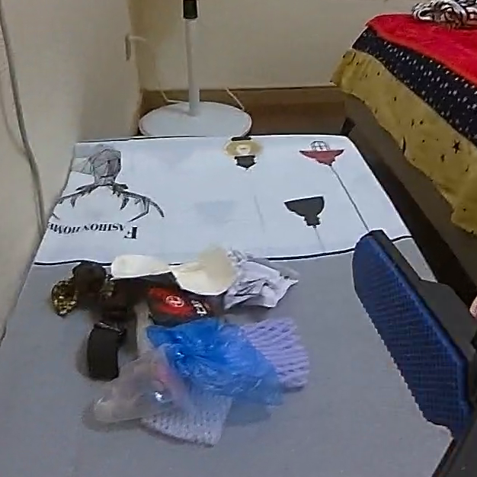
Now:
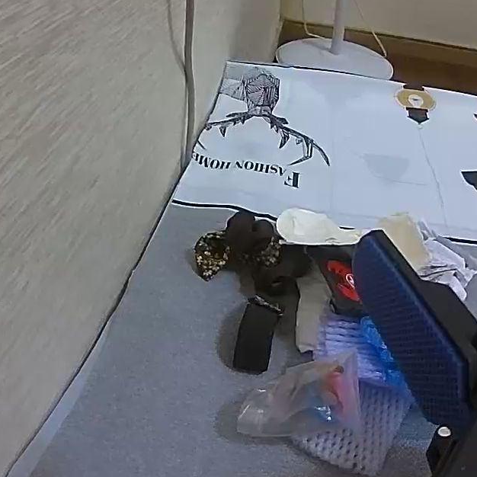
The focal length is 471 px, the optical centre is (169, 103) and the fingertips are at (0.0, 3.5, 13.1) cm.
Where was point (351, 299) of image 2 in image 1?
[172, 314]
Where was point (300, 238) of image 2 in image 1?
[127, 274]
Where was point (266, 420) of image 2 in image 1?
[114, 407]
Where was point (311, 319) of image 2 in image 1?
[146, 334]
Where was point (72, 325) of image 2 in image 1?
out of view
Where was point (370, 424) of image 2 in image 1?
[201, 403]
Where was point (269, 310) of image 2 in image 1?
[110, 331]
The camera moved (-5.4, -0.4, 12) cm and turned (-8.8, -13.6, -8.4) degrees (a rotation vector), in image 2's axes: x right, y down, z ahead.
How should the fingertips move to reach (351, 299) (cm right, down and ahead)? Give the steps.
Same point in image 1: (172, 314)
Lens distortion: too large to triangulate
Depth ~ 29.1 cm
Right of the camera ~ 12.8 cm
Down from the camera ~ 13.8 cm
Offset = (right, down, depth) - fingertips = (12.8, 13.8, 29.1) - (0.0, 3.5, 13.1) = (12.8, 10.3, 16.0) cm
Between the fingers? no
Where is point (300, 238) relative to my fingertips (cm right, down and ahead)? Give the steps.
Same point in image 1: (127, 274)
Lens distortion: too large to triangulate
Depth ~ 34.8 cm
Right of the camera ~ 10.3 cm
Down from the camera ~ 10.6 cm
Offset = (right, down, depth) - fingertips = (10.3, 10.6, 34.8) - (0.0, 3.5, 13.1) = (10.3, 7.1, 21.7) cm
Between the fingers? no
